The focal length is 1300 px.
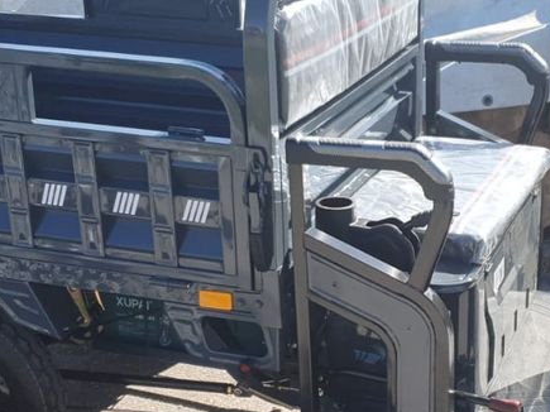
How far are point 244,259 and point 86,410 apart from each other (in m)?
1.45

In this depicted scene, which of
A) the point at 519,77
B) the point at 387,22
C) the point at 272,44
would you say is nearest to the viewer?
the point at 272,44

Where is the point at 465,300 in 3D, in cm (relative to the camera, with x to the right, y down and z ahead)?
(58, 28, 391)

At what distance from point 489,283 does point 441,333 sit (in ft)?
1.30

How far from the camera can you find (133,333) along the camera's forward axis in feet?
15.6

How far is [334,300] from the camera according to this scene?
390cm

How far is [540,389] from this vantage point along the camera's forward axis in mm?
4282

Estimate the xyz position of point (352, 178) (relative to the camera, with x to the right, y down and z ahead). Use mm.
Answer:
(275, -97, 4642)

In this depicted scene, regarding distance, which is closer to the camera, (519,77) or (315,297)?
(315,297)

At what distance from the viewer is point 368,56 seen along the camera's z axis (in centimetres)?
464

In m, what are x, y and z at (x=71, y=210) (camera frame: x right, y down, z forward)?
(-0.64, 0.01, 4.16)

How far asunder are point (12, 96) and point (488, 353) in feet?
5.61

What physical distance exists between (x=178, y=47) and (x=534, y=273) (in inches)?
67.2

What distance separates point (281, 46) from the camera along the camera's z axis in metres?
3.82

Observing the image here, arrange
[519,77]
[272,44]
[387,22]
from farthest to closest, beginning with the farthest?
[519,77] > [387,22] > [272,44]

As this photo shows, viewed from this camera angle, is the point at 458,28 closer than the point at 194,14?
No

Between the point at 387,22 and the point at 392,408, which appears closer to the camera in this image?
the point at 392,408

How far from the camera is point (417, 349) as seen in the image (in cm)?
383

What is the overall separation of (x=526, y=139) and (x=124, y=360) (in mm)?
1984

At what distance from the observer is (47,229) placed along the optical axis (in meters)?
4.23

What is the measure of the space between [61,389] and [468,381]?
56.2 inches

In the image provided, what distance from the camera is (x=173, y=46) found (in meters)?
5.36

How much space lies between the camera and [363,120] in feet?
15.3
